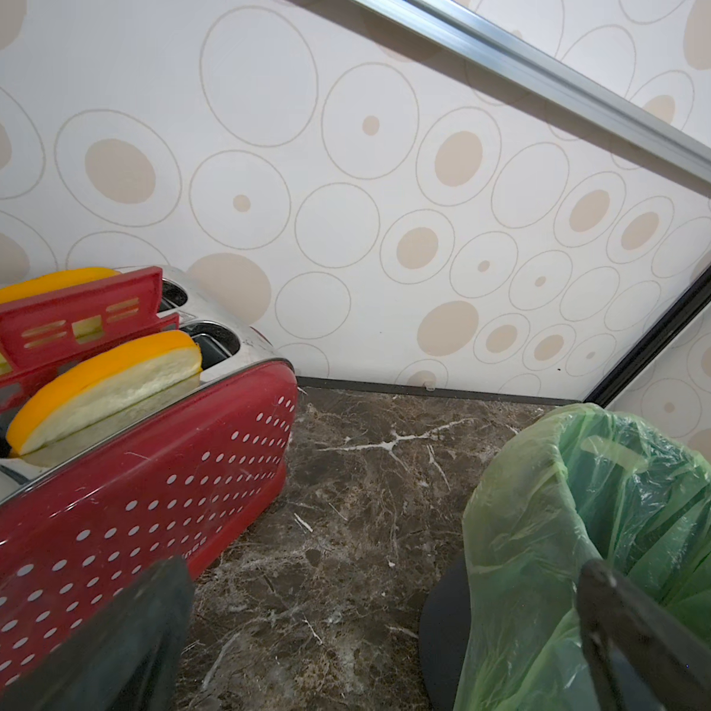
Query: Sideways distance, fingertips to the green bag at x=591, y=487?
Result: Right: 189 millimetres
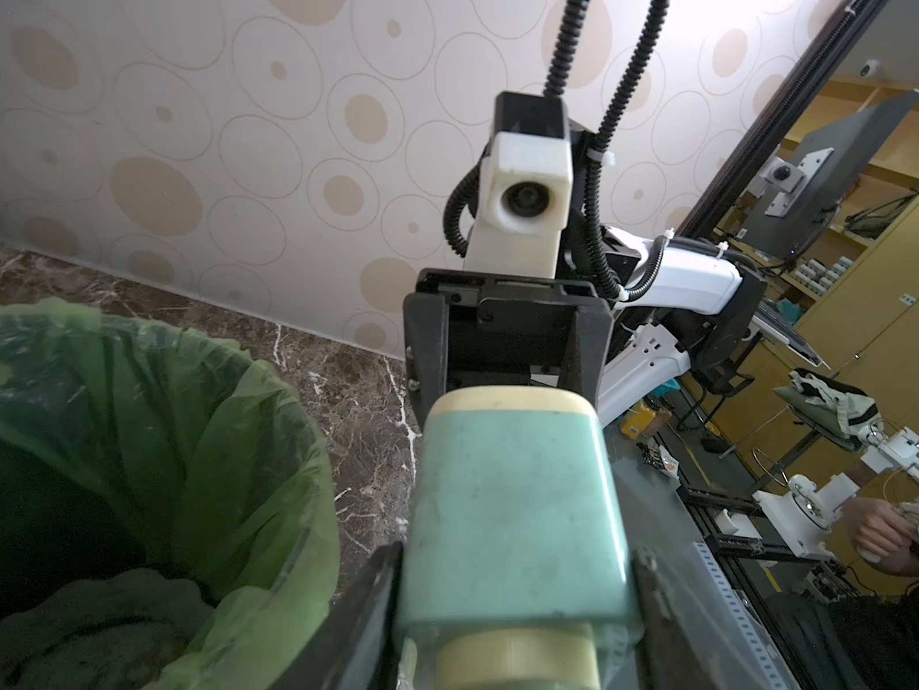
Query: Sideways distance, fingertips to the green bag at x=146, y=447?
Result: Left: 227 millimetres
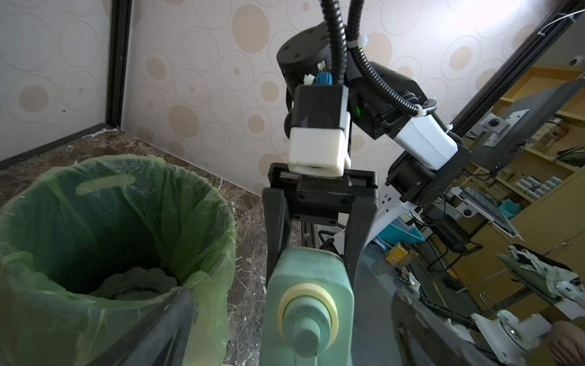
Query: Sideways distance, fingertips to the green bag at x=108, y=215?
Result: Left: 263 millimetres
